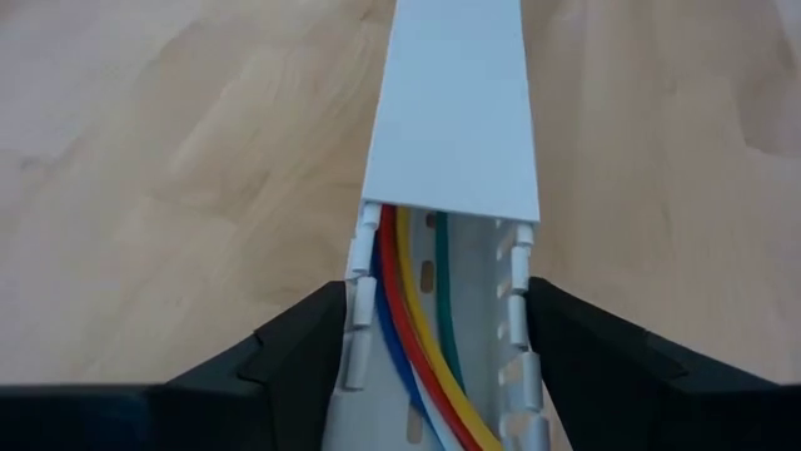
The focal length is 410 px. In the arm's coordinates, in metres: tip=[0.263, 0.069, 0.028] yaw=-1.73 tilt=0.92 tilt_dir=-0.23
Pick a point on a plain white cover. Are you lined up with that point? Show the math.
Plain white cover: at (453, 100)
Where the gripper would land if lowered straight down: (436, 312)
Gap right in the image ≈ 0.003 m
Gap up in the image ≈ 0.055 m
Image right, in the arm's axes = (cos(yaw), sin(yaw)) = (cos(-1.73), sin(-1.73)) = (-0.159, -0.987)
Image up, in the arm's axes = (-sin(yaw), cos(yaw)) = (0.987, -0.159)
Move = gap right * image right + gap up * image up = 0.003 * (-0.159, -0.987) + 0.055 * (0.987, -0.159) = (0.054, -0.012) m
Target = tip + move = (0.263, 0.069) + (0.054, -0.012) = (0.317, 0.057) m
Distance to move = sqrt(0.054^2 + (-0.012)^2) = 0.055 m
Lined up (within 0.02 m)? 0.055 >= 0.02, so no
